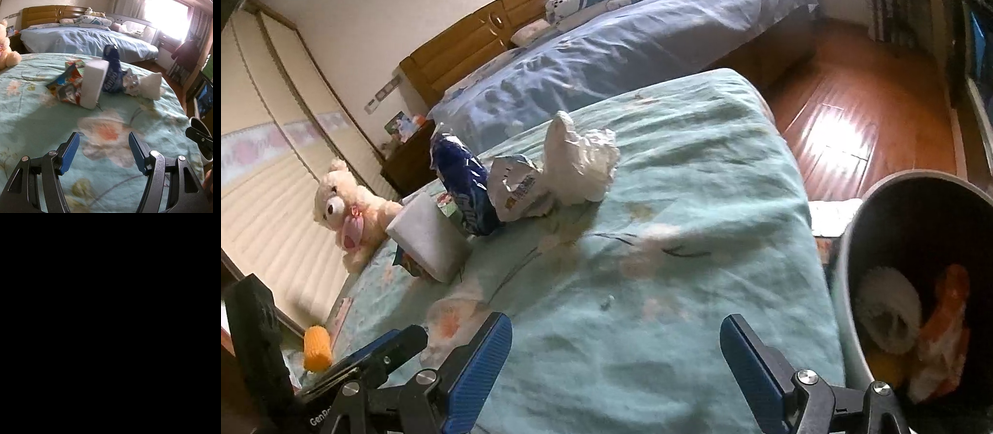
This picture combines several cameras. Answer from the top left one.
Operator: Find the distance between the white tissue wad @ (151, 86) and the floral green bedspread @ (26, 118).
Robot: 27.1 cm
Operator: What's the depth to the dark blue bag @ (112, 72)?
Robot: 19.5 cm
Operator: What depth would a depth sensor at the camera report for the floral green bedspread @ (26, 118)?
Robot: 13.3 cm
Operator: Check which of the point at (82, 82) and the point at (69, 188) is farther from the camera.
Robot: the point at (82, 82)
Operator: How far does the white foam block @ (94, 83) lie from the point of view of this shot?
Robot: 14.2 cm
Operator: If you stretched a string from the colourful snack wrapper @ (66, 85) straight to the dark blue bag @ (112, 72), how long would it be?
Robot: 9.3 cm
